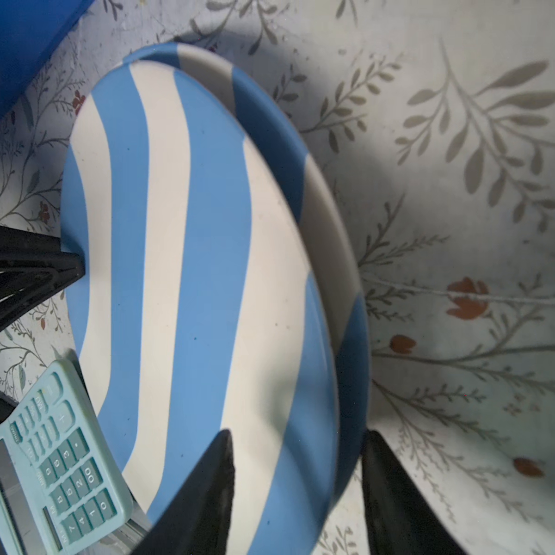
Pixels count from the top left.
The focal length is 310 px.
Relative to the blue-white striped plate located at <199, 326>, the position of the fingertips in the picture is lower.
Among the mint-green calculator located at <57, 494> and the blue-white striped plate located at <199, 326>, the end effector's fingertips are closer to the blue-white striped plate.
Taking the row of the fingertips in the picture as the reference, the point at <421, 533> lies below it.
